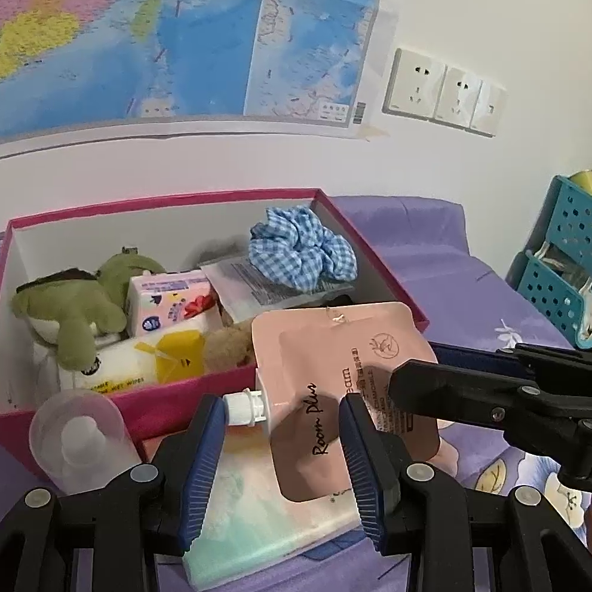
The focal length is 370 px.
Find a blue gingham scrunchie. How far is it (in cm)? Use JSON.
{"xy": [303, 248], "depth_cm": 24.6}
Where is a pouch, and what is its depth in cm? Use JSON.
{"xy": [330, 385], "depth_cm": 13.2}
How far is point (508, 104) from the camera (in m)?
0.449
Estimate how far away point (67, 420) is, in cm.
12.0
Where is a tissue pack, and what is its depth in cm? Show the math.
Position in the image: (172, 304)
Opposite edges: (127, 309), (211, 285)
Size in pixels = sqrt((211 - 127)**2 + (309 - 285)**2) = 87 px
Real size ~ 6.1 cm
Depth = focal length * real size / size in pixels = 370 * 6.1 / 87 = 25.9 cm
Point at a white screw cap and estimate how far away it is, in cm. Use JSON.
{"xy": [245, 407], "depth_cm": 12.5}
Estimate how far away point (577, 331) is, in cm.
66.2
